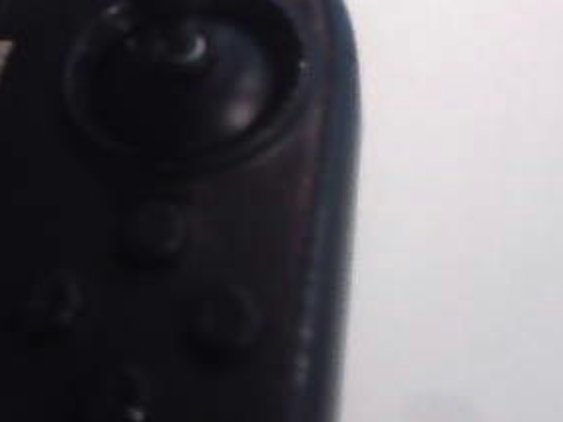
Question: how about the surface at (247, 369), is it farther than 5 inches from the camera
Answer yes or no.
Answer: no

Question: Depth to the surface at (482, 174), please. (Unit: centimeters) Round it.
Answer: Roughly 14 centimeters.

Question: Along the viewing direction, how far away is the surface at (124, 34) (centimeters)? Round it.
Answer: The surface at (124, 34) sits about 10 centimeters away.

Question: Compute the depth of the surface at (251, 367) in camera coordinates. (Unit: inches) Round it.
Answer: Somewhere near 3 inches.

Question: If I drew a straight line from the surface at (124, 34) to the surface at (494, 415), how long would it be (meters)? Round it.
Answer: 0.07 meters

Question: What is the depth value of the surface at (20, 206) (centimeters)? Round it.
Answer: Its depth is about 10 centimeters.

